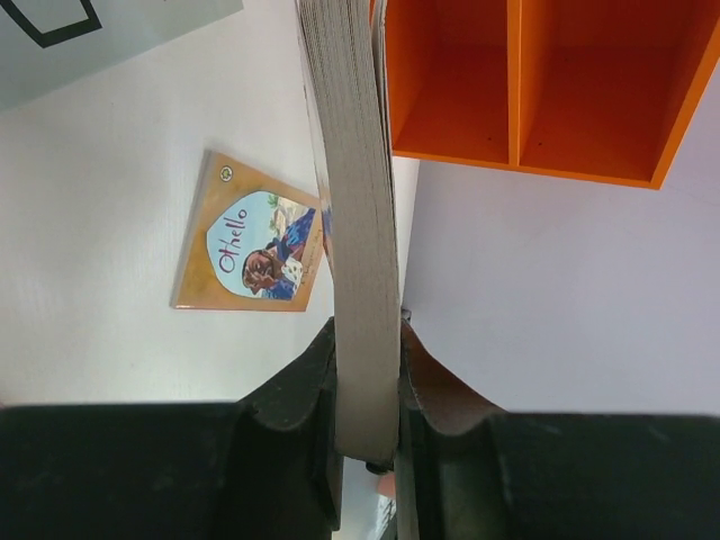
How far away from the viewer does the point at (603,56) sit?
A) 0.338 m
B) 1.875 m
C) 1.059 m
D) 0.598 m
D
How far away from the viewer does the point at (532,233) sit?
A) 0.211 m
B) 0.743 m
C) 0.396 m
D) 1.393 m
B
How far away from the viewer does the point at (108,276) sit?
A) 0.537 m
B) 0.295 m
B
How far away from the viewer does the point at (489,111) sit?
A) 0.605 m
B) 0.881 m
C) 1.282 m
A
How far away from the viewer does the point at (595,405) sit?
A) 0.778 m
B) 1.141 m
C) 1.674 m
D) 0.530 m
A
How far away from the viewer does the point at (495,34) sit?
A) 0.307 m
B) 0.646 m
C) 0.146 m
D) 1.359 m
B
